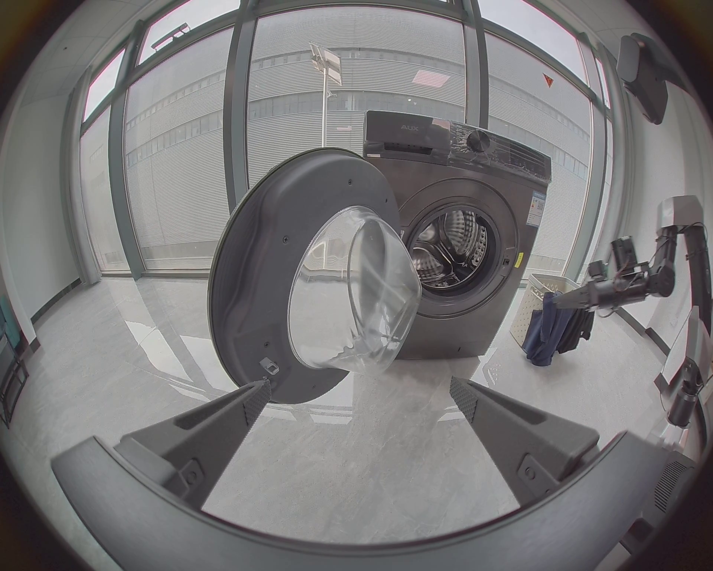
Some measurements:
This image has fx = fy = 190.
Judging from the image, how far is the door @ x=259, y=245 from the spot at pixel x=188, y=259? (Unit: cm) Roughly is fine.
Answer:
177 centimeters
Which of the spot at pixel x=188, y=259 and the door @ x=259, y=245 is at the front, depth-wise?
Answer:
The door @ x=259, y=245
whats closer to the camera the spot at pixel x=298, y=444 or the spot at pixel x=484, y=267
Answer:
The spot at pixel x=298, y=444
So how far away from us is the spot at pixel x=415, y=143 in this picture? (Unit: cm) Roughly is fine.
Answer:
39 centimeters
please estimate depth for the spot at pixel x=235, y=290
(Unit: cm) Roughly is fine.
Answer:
17 centimeters
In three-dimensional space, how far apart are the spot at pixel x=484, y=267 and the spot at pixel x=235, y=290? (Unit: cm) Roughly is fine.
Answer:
70 centimeters
